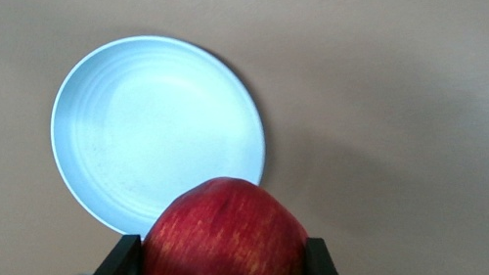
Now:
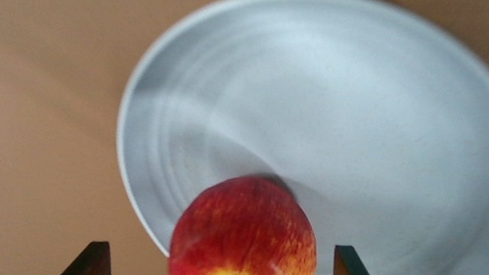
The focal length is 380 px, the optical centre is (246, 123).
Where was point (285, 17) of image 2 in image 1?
[137, 51]
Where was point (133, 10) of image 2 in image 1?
[57, 57]
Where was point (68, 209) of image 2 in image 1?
[10, 205]
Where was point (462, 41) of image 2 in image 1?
[219, 55]
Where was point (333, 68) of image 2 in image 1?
[165, 75]
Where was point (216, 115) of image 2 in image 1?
[109, 111]
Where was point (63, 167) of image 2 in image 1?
[7, 171]
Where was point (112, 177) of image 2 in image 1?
[45, 169]
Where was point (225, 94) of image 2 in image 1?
[113, 98]
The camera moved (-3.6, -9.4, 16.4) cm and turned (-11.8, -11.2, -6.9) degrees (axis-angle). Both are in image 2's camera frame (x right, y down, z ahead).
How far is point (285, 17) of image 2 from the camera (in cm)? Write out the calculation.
In image 1: (137, 51)
Lens distortion: small
Without the rotation = (137, 51) rotated by (11.8, 11.2, 6.9) degrees = (224, -39)
Disparity in x = 224 - 285 = -61 px
Pixels from centre = 224 - 246 = -22 px
Depth = (focal length · move right - pixels from centre · move ahead) / disparity = (380 · (-3.6) - (-22) · 16.4) / (-61) = (-1368 - (-360.8)) / (-61) = -1007.2 / (-61) = 16.5 cm
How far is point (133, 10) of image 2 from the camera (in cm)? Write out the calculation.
In image 1: (57, 57)
Lens distortion: small
Without the rotation = (57, 57) rotated by (11.8, 11.2, 6.9) degrees = (147, -38)
Disparity in y = -38 - 10 = -48 px
Pixels from centre = -38 - 123 = -161 px
Depth = (focal length · move down - pixels from centre · move ahead) / disparity = (380 · (-9.4) - (-161) · 16.4) / (-48) = (-3572 - (-2640.4)) / (-48) = -931.6 / (-48) = 19.4 cm
